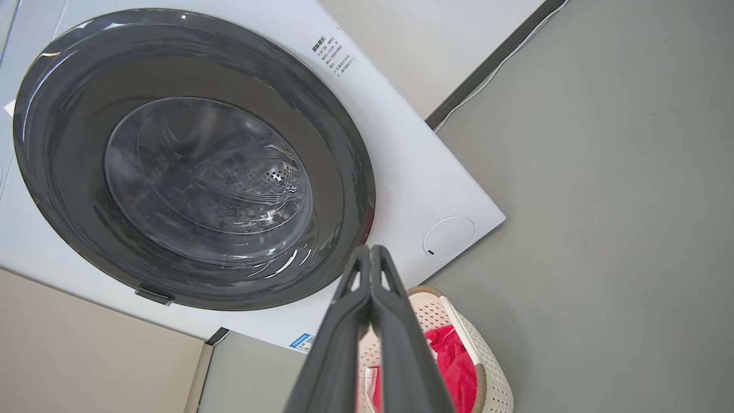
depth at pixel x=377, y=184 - 48.7 cm
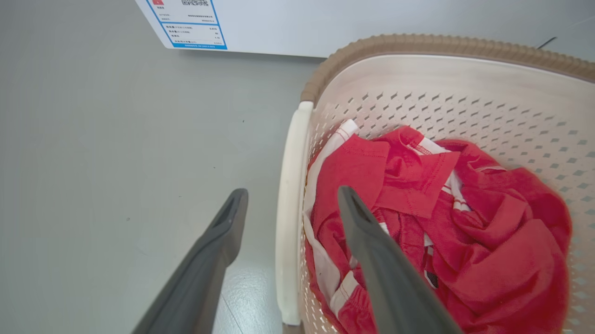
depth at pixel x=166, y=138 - 28.3 cm
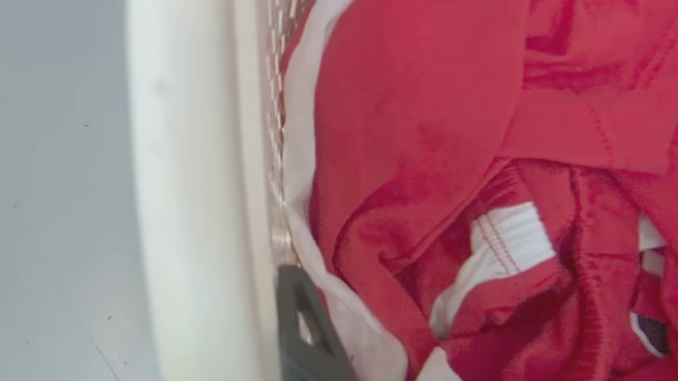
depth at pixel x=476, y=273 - 17.5 cm
